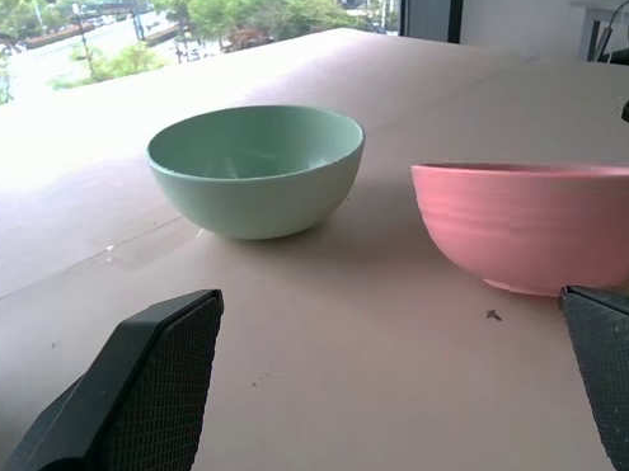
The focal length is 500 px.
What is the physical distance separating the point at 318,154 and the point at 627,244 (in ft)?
0.714

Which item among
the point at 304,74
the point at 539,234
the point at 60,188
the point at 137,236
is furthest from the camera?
the point at 304,74

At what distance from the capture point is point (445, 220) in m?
0.239

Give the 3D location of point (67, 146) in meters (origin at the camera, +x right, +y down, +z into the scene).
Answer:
(-0.234, -0.085, 0.497)

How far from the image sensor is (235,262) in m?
0.299

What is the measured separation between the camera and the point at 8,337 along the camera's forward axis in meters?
0.256

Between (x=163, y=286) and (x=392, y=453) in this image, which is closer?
(x=392, y=453)

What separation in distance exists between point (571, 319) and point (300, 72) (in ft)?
2.161

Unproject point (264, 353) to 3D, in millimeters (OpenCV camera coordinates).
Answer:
(-22, 54, 230)

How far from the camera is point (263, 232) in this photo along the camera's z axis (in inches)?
12.04

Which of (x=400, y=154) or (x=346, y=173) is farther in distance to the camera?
(x=400, y=154)

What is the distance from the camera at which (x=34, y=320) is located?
266mm

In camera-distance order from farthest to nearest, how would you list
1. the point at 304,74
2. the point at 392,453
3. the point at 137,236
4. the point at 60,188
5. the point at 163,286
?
the point at 304,74
the point at 60,188
the point at 137,236
the point at 163,286
the point at 392,453

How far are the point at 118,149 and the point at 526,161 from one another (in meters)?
0.362

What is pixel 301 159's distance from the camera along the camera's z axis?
1.237 ft

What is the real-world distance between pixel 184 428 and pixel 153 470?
0.011m

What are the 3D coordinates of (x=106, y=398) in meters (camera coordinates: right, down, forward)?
(-0.027, 0.021, 0.065)

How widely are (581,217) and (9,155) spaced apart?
19.39 inches

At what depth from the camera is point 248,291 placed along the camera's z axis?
273 millimetres

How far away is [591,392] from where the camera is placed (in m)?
0.087

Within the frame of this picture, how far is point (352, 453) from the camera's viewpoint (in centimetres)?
18.1

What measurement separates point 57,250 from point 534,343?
28.5 cm

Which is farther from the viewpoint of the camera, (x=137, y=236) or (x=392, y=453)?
(x=137, y=236)
